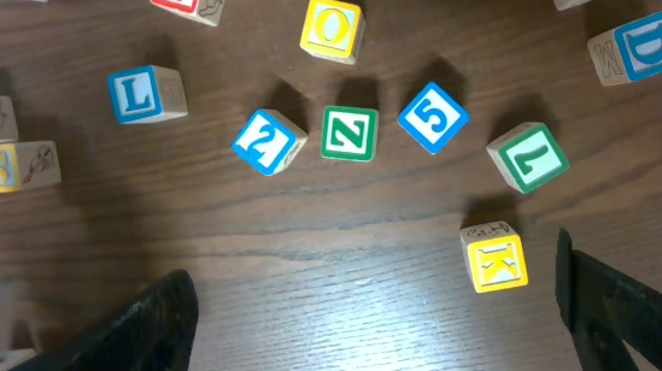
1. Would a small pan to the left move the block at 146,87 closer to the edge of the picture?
no
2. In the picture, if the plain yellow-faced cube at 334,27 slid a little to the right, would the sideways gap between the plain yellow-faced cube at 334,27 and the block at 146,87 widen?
yes
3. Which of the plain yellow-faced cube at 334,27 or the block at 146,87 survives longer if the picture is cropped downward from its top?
the block
